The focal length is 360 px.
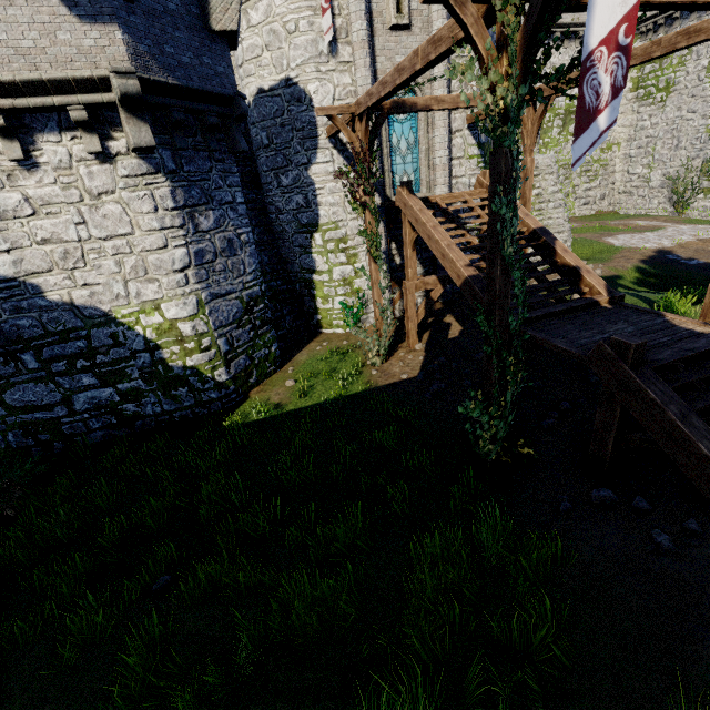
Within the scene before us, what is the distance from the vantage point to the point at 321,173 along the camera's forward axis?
13.4 m

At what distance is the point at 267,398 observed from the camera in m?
11.5

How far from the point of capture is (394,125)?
13.6 m

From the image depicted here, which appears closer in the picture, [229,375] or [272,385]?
[229,375]

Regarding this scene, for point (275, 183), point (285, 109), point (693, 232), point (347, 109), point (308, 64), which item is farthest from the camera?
point (693, 232)

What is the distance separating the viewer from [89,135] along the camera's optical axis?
7.79 meters

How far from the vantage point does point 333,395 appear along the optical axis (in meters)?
11.2

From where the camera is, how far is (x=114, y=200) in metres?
8.45

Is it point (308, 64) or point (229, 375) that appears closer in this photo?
point (229, 375)

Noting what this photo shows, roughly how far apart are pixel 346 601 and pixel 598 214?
3566cm

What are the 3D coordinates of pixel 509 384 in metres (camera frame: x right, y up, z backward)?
(2.83, -0.54, -6.48)

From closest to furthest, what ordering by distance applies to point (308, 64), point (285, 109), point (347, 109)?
point (347, 109), point (308, 64), point (285, 109)

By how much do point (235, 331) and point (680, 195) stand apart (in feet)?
110

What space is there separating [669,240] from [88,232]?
27637mm

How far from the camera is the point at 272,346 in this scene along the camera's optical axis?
12.8 metres

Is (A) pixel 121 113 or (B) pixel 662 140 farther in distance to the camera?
(B) pixel 662 140

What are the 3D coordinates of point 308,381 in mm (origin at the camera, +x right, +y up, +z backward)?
(-1586, -898, -12227)

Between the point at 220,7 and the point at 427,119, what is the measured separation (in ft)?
25.8

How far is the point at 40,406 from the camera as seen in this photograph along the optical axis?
959cm

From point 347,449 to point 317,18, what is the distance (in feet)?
44.7

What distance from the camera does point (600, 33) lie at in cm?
447

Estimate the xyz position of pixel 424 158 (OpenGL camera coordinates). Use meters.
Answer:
(2.76, 7.85, -14.15)

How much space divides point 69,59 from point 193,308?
5.53 meters
